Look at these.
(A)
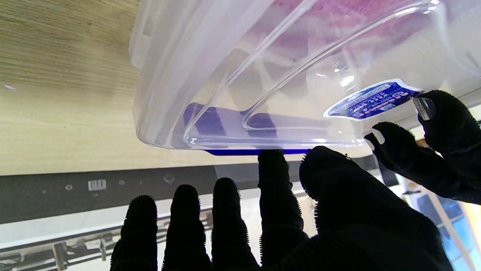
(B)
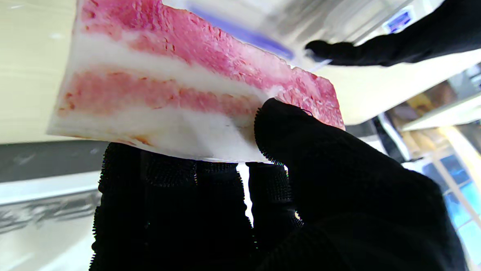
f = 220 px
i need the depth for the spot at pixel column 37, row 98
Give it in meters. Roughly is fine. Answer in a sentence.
The range from the camera to the spot at pixel column 37, row 98 is 0.28 m.
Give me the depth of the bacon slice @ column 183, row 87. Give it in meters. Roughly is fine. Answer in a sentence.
In camera coordinates, the bacon slice @ column 183, row 87 has a depth of 0.10 m.
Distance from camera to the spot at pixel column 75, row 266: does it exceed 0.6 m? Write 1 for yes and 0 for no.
0
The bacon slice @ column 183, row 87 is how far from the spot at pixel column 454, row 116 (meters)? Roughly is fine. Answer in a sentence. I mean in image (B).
The Euclidean distance from the spot at pixel column 454, row 116 to the bacon slice @ column 183, row 87 measures 1.99 m.
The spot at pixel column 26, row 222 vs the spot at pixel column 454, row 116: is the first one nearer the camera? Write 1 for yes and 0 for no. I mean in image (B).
1
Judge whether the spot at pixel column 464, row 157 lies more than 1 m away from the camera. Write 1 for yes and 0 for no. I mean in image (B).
1
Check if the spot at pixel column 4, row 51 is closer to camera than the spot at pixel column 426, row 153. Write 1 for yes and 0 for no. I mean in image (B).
1
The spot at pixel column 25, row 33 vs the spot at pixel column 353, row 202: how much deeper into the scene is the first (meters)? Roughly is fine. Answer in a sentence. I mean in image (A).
With the spot at pixel column 353, row 202 set to zero depth, the spot at pixel column 25, row 33 sits at 0.05 m.
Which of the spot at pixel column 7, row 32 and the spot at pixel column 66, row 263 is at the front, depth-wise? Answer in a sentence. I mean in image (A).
Depth-wise, of the spot at pixel column 7, row 32 and the spot at pixel column 66, row 263, the nearer is the spot at pixel column 7, row 32.
